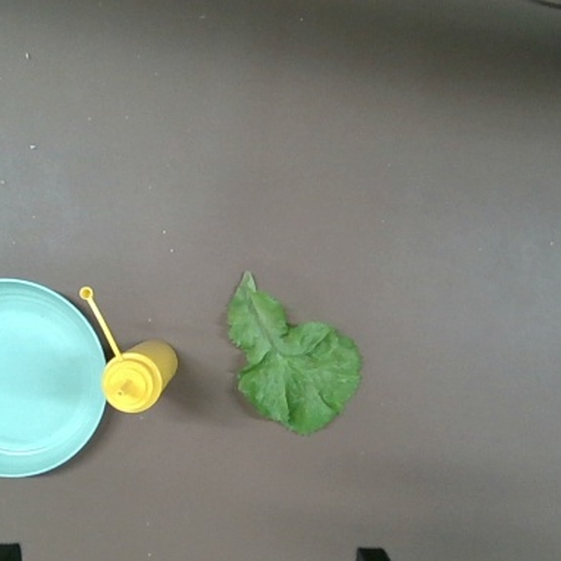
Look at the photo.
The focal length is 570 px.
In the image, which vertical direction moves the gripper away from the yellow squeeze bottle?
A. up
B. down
B.
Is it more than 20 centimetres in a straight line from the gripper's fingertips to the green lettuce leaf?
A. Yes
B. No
A.
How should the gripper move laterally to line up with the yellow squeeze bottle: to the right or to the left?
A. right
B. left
B.
